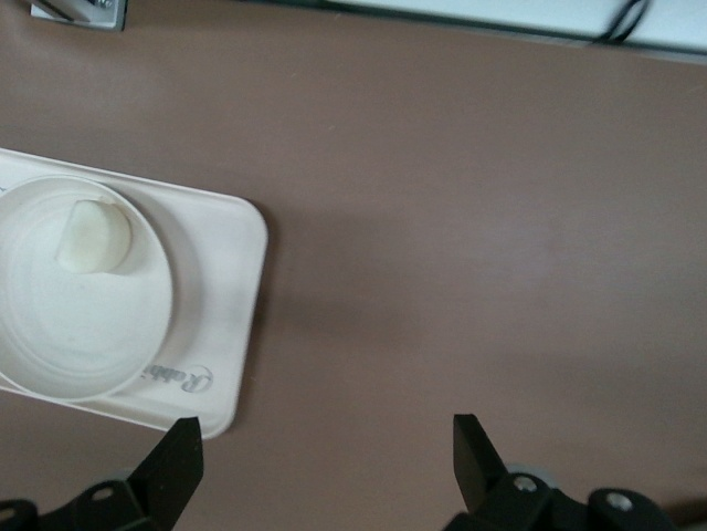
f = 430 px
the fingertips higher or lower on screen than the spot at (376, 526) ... Higher
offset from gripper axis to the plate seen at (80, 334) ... Left: 245 millimeters, down: 30 millimeters
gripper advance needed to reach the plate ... 233 millimeters
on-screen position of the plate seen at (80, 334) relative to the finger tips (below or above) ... Above
